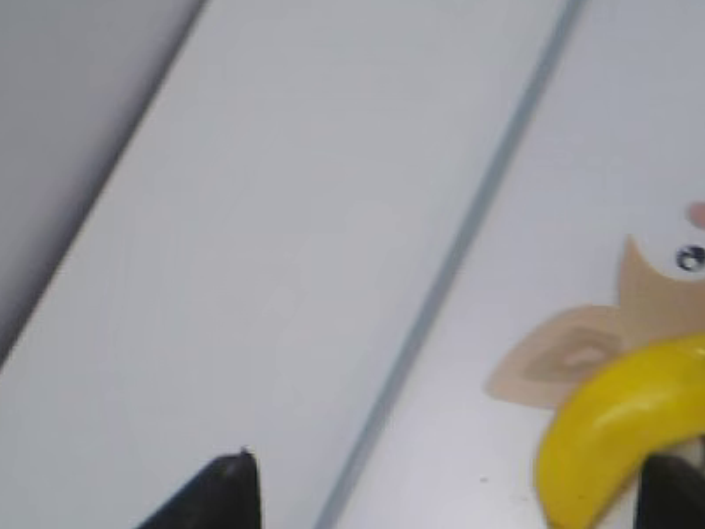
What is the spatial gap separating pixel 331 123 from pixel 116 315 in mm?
138

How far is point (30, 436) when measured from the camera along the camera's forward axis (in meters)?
0.427

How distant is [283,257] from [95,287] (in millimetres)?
102

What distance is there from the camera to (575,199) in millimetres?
344

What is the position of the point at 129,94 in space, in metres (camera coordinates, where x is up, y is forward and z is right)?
(0.086, 0.453, -0.112)

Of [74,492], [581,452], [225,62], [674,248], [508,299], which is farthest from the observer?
[225,62]

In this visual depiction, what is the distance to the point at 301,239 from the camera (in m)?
0.394

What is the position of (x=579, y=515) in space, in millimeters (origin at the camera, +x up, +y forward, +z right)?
(-88, 295, 79)

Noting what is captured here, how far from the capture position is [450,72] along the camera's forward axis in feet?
1.261

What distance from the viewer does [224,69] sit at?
435 mm

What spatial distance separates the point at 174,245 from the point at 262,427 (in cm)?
10.1

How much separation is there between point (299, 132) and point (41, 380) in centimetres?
17.4

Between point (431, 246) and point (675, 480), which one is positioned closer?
point (675, 480)

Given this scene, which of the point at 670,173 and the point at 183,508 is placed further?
the point at 670,173

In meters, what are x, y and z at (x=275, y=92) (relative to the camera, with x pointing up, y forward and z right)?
(0.082, 0.420, -0.036)

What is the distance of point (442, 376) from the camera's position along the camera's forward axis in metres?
0.348

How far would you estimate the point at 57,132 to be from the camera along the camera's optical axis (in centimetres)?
43.4

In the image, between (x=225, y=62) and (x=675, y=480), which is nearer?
(x=675, y=480)

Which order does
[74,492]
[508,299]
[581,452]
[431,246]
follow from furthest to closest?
[74,492]
[431,246]
[508,299]
[581,452]

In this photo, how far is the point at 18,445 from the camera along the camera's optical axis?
16.88 inches

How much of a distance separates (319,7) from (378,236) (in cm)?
12.1

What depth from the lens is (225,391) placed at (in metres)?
0.391

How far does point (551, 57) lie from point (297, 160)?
12.3cm
